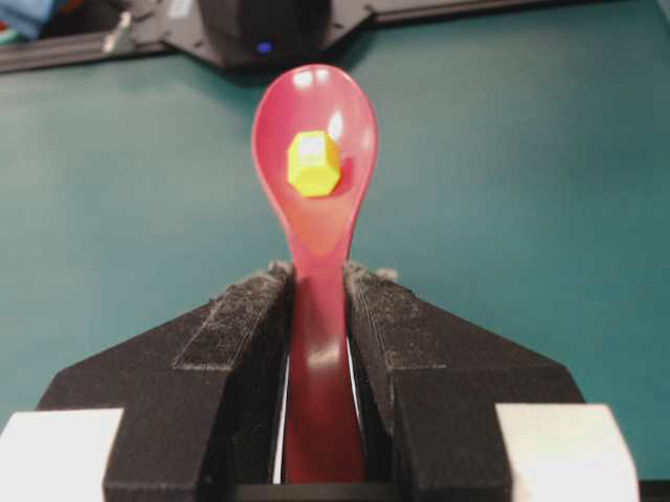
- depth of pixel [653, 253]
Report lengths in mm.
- 459 millimetres
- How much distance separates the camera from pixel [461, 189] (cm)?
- 50.9 centimetres
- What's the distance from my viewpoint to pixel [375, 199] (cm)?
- 50.9 centimetres
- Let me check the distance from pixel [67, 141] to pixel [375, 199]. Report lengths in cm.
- 26.8 centimetres
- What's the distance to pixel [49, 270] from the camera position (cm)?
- 48.7 centimetres
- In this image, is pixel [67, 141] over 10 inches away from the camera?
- yes
